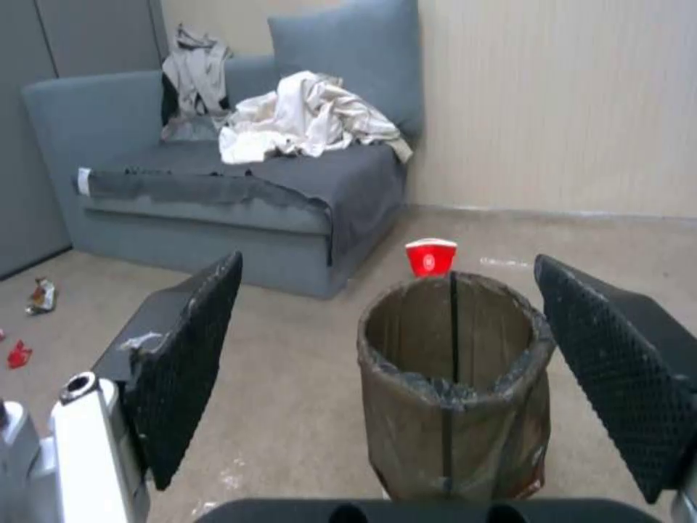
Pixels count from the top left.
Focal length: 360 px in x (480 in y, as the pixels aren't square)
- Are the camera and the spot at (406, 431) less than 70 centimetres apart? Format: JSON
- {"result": true}
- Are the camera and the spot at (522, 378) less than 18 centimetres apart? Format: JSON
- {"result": false}
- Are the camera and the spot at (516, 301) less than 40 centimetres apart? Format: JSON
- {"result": false}
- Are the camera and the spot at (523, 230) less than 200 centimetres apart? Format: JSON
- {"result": true}
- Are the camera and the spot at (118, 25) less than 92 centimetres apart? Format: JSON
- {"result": false}
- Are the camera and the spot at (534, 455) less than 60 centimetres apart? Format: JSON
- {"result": true}
